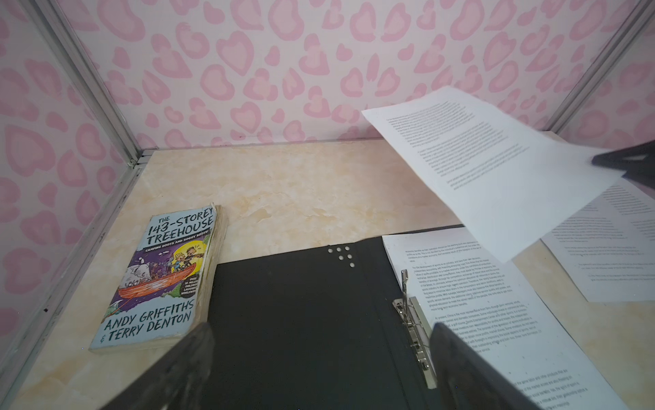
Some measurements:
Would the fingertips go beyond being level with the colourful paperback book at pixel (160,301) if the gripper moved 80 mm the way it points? No.
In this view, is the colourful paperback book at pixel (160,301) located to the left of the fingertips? Yes.
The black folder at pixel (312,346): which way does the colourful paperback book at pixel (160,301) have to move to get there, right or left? right
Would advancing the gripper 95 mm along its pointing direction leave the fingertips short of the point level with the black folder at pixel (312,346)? Yes.
